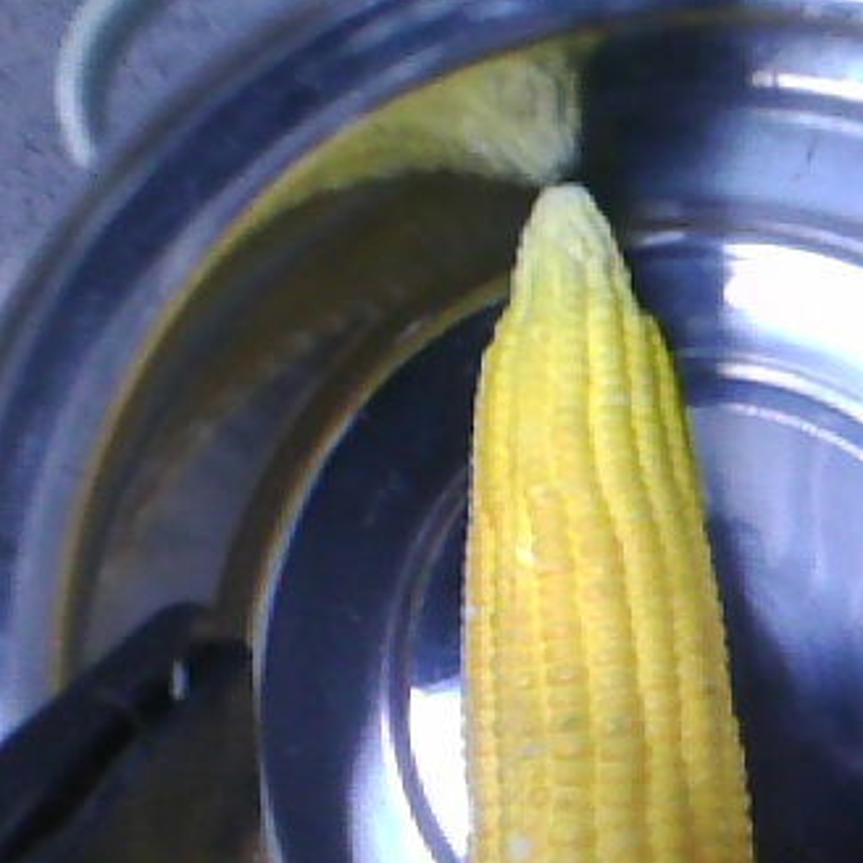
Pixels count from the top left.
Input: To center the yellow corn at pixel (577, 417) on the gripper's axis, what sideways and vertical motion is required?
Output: 0.005 m to the left / 0.025 m down
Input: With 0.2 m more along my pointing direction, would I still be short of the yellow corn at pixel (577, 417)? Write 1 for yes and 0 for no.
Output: 0
